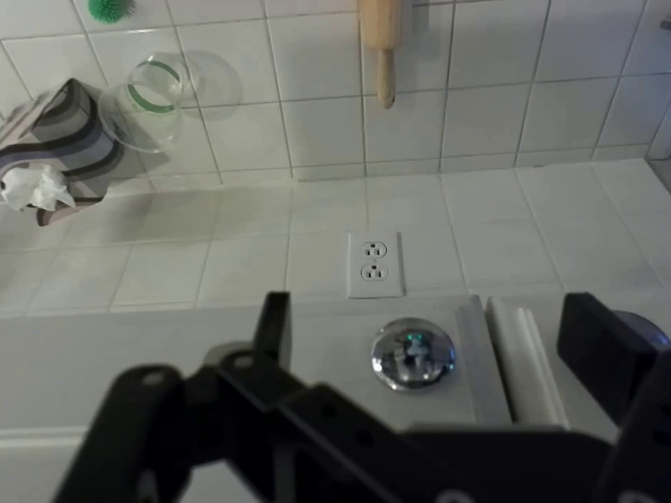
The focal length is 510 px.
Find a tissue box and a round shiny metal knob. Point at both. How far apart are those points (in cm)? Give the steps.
Tissue box: pixel (52, 135), depth: about 61.6 cm
Round shiny metal knob: pixel (412, 350), depth: about 19.5 cm
Offset across the image: about 40.8 cm
Depth offset = 61.6 - 19.5 = 42.1 cm
Total distance = sqrt(offset across the image^2 + depth offset^2) = sqrt(40.8^2 + 42.1^2) = 58.6 cm
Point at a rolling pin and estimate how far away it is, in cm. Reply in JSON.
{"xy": [388, 23], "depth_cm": 56.5}
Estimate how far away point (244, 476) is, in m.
0.111
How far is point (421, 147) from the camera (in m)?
0.755
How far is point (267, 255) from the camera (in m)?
0.699
